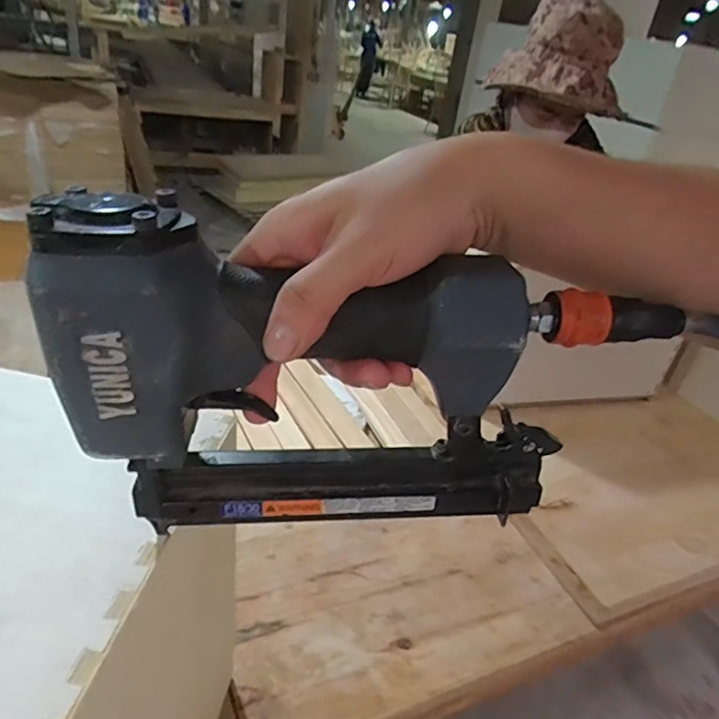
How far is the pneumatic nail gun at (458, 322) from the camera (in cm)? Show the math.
Endpoints: (33, 199), (683, 331)
Physical size: about 30.4 cm
Size in pixels = sqrt((683 - 33)^2 + (331 - 199)^2) = 663 px
Focal length: about 550 px
Distance from the camera = focal length * physical size / size in pixels = 550 * 30.4 / 663 = 25.2 cm
